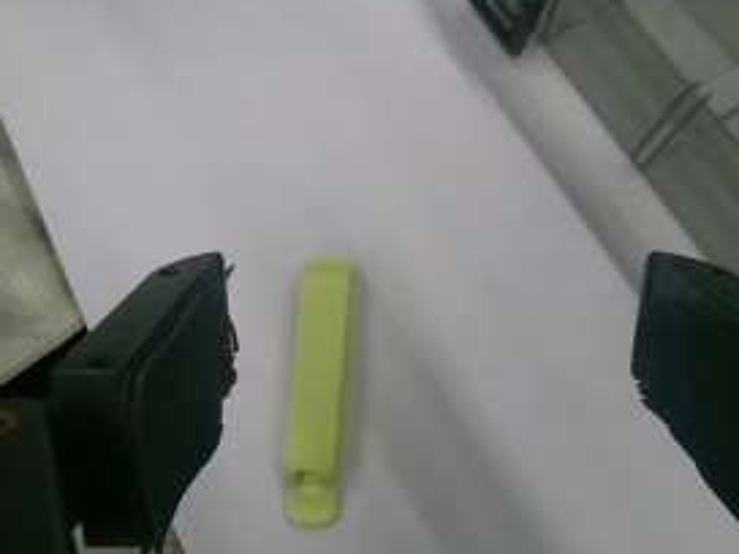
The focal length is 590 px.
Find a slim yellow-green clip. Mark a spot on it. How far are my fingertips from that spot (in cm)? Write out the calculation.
Where the fingertips would meet: at (426, 284), depth ≈ 11.2 cm
Slim yellow-green clip: at (313, 430), depth ≈ 14.6 cm
Ahead = object depth - fingertip depth = 14.6 - 11.2 = 3.4 cm
Right of the fingertips ≈ -2.5 cm
Down from the fingertips ≈ 3.8 cm
Straight-line distance = sqrt(ahead^2 + right^2 + down^2) = sqrt(3.4^2 + (-2.5)^2 + 3.8^2) = 5.7 cm
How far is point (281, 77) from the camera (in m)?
0.182
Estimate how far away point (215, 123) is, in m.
0.180
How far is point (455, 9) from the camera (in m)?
0.185
